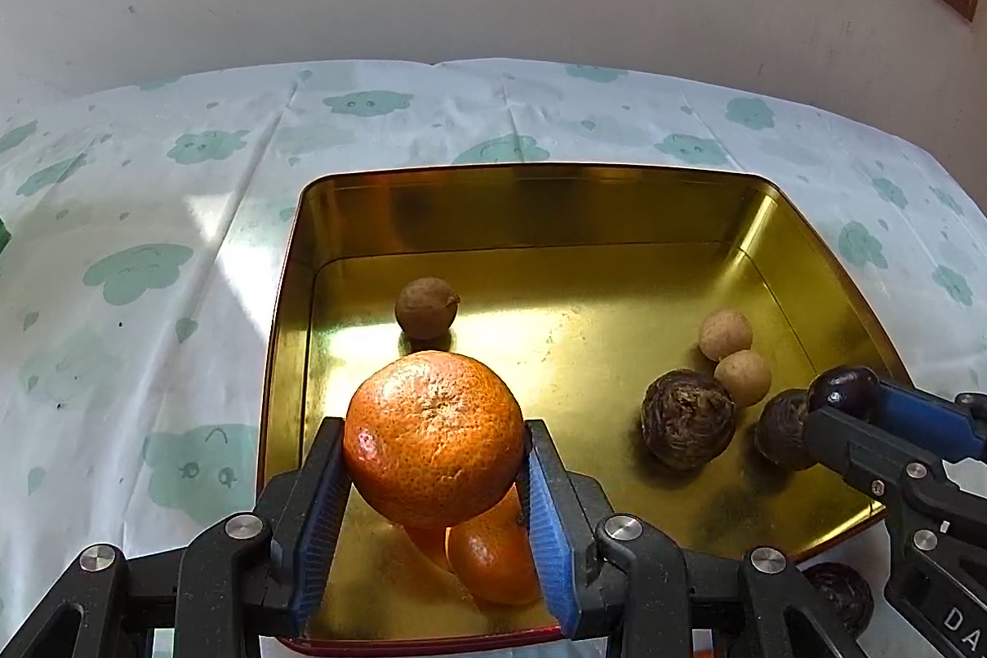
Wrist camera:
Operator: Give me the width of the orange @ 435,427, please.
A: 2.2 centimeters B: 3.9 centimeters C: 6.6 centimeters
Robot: B
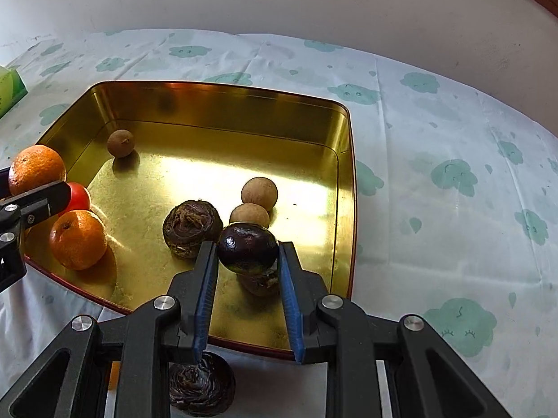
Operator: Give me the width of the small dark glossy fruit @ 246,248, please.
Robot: 2.6 centimeters
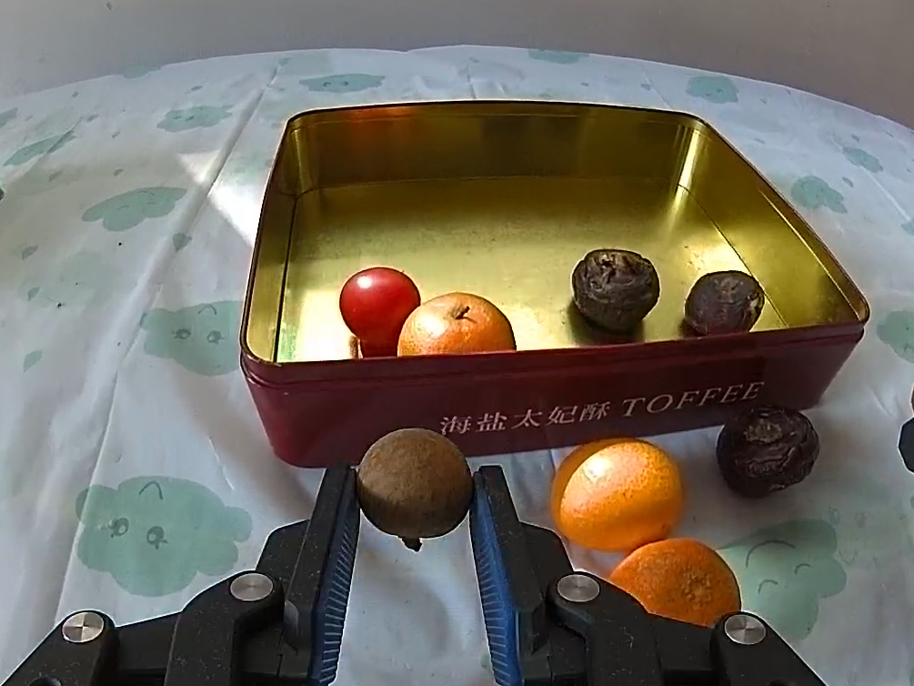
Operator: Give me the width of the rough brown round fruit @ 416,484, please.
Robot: 2.5 centimeters
